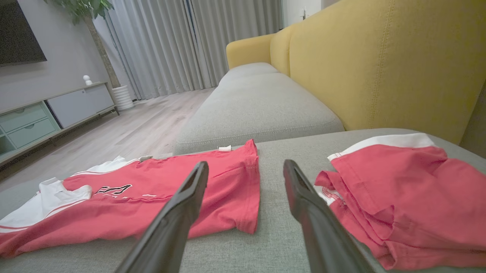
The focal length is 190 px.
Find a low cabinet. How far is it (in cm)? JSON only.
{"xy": [76, 107], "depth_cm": 207.3}
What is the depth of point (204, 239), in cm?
20.5
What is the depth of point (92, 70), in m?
2.689
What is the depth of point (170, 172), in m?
0.340
